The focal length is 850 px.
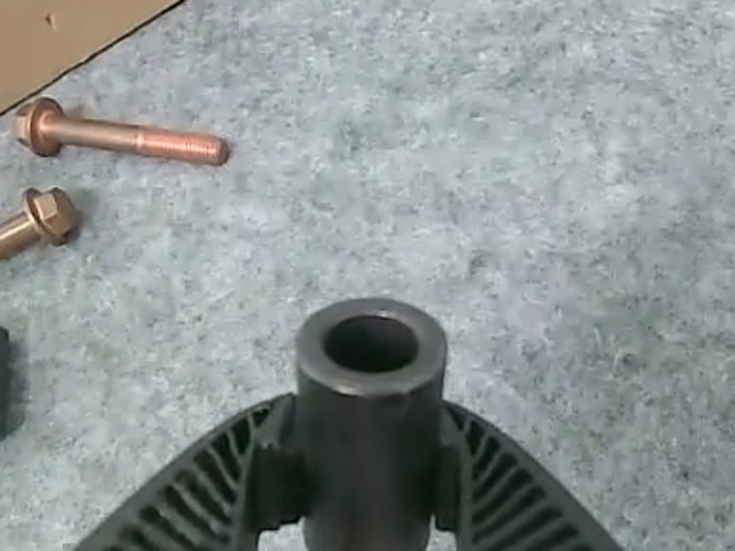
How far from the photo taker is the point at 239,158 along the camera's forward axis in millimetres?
293

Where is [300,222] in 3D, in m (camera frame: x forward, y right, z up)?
(0.276, -0.022, 0.017)

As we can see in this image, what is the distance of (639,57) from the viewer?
0.275 metres

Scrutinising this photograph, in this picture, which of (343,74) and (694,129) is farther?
(343,74)

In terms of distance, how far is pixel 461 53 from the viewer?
0.958ft

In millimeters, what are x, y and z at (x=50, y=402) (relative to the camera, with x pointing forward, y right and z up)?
(267, -97, -39)

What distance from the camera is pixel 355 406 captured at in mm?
107

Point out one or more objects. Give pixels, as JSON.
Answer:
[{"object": "black sleeve", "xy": [372, 381]}]

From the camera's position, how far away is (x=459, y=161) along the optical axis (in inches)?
10.74

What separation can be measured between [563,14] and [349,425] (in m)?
0.222

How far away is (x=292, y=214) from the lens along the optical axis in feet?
0.913

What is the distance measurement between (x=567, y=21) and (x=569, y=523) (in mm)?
227

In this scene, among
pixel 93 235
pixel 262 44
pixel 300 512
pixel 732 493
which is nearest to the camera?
pixel 300 512

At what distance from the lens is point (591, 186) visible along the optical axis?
258 millimetres

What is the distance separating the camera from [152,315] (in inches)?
10.75

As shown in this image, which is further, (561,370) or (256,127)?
(256,127)

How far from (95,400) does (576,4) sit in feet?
0.668
